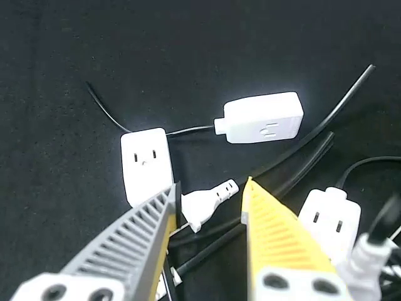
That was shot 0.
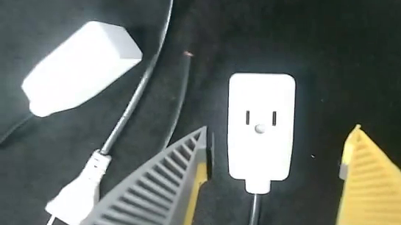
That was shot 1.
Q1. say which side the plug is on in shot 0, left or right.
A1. right

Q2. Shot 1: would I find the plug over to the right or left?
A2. right

